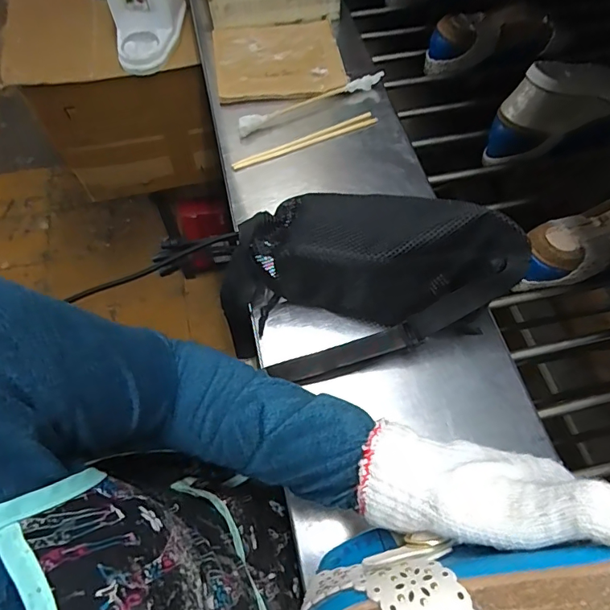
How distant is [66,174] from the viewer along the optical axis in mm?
1611

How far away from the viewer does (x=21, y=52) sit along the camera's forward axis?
1104 mm

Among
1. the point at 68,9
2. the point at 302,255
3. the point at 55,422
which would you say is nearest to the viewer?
the point at 55,422

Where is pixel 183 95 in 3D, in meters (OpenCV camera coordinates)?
(-0.219, -0.379, 0.832)

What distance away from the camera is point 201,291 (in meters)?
1.443

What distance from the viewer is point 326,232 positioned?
1.353 ft

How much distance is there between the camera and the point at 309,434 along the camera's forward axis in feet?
0.902

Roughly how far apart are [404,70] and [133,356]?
25.66 inches

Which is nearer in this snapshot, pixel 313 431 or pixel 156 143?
pixel 313 431

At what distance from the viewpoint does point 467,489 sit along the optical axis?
225mm

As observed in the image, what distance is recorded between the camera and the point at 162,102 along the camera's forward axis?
33.35 inches

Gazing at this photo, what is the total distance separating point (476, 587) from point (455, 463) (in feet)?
0.186

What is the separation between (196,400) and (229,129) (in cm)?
39.8

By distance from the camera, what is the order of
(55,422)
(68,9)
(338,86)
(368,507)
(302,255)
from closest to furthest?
(55,422) < (368,507) < (302,255) < (338,86) < (68,9)

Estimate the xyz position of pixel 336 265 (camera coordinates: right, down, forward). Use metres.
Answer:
(0.028, -0.034, 0.403)

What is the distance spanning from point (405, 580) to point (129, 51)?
0.882 meters

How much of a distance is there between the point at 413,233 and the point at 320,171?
0.200 meters

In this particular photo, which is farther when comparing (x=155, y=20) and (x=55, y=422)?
(x=155, y=20)

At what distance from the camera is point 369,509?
9.91 inches

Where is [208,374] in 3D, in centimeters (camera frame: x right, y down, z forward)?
(-6.8, 4.9, 32.4)

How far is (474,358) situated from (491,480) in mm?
230

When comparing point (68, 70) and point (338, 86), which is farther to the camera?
point (68, 70)

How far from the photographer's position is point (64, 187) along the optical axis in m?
1.620
